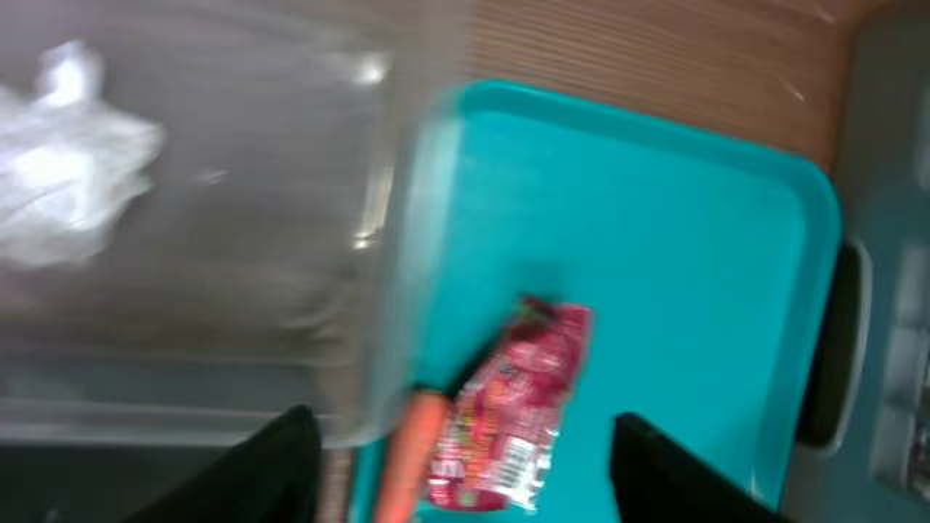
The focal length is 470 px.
In which lateral direction, left or right, does the teal tray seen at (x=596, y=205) sit relative to the gripper?
Answer: right
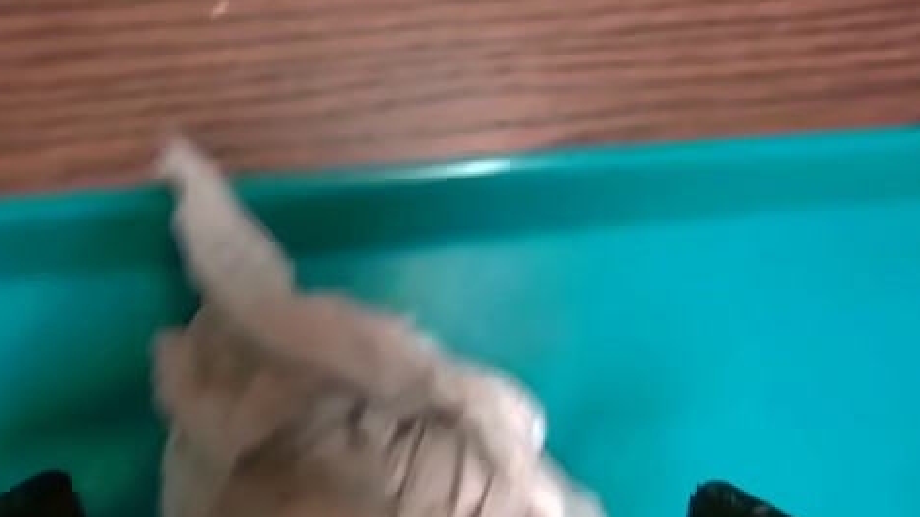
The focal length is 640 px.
In which lateral direction, left or right, does the teal tray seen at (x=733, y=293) sit relative to the gripper?
Answer: right
